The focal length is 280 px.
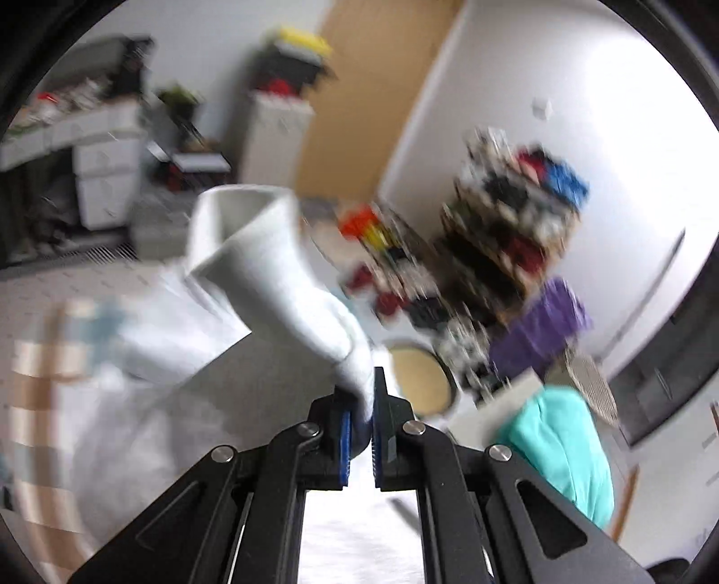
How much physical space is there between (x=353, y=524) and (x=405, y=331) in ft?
3.307

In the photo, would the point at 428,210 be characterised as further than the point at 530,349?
Yes

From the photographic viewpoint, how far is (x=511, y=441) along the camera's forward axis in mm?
342

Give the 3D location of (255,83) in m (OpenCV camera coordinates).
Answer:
(-0.561, -1.202, 1.040)

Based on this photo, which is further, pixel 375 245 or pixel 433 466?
pixel 375 245

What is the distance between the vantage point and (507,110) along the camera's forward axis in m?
1.196

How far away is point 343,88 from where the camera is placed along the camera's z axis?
138.4 cm

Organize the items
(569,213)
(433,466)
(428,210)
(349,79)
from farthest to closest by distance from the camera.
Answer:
1. (428,210)
2. (349,79)
3. (569,213)
4. (433,466)

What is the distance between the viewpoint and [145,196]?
74.3 centimetres

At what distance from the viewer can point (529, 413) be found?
1.145 feet

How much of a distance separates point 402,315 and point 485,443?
96.3 cm

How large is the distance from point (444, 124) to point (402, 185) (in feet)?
1.976

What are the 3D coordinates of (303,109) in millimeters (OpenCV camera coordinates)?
(-254, -892, 993)

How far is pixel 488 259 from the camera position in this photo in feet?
4.300

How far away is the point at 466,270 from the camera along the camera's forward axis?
1390 mm

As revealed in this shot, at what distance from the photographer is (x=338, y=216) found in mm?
1963

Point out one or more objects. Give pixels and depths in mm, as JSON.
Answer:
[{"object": "purple bag", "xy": [539, 333], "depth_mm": 1018}, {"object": "shoe rack", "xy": [508, 234], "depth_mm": 1176}]

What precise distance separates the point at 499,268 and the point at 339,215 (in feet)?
4.006
